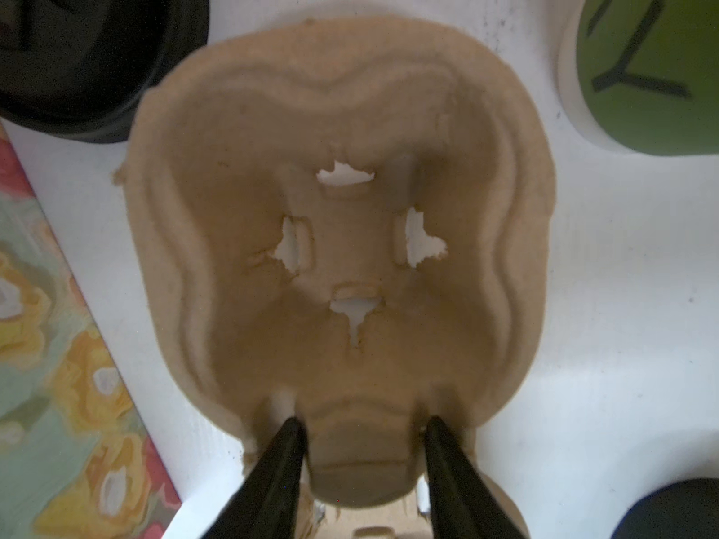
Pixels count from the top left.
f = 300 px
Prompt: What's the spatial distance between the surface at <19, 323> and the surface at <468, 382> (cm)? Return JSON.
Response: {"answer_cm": 15.2}

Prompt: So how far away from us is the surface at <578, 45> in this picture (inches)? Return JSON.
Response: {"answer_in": 3.7}

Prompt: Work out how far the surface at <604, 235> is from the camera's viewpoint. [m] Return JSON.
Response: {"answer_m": 0.117}

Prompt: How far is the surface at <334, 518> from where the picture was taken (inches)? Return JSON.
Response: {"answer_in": 5.6}

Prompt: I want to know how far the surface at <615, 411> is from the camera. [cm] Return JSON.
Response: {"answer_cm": 13.1}

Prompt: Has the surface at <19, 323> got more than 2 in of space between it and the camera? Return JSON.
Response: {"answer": true}

